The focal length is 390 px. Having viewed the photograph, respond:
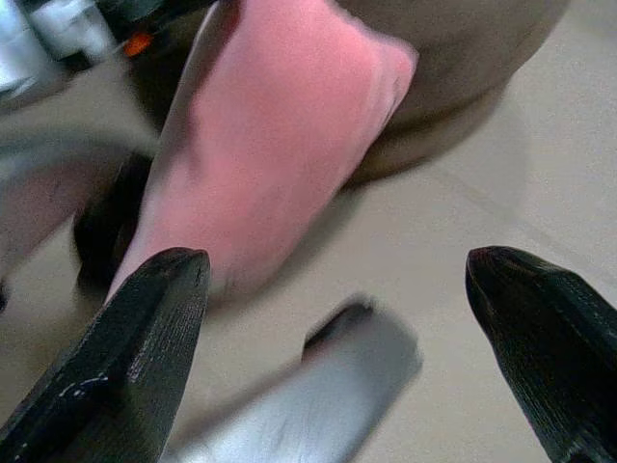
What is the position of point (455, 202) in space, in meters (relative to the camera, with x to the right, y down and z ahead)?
(0.282, -0.051, 0.736)

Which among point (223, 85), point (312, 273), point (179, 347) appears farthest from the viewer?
point (312, 273)

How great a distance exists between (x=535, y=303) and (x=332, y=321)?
0.257m

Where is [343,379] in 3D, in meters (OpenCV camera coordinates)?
(0.022, 0.090, 0.231)

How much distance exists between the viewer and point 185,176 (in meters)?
0.362

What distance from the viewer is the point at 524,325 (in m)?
0.077

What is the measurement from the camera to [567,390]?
6.6 centimetres

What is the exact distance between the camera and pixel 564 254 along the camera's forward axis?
26.92 inches

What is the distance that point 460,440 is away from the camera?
0.545 m

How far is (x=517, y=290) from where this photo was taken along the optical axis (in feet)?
0.257

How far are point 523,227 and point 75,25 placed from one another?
0.731 metres

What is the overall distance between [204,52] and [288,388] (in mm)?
275

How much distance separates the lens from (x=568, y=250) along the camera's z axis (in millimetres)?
687

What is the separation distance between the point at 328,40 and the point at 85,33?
191mm

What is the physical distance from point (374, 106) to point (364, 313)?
19.9 centimetres

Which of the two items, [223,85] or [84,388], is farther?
[223,85]

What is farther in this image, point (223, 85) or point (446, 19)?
point (446, 19)

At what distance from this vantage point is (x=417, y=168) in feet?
2.528

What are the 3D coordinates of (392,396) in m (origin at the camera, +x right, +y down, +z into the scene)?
(0.055, 0.108, 0.250)

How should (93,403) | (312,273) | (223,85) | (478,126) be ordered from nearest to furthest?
(93,403)
(223,85)
(312,273)
(478,126)

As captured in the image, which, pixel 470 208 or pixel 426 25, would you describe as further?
pixel 470 208

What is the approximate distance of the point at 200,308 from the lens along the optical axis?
9.8cm
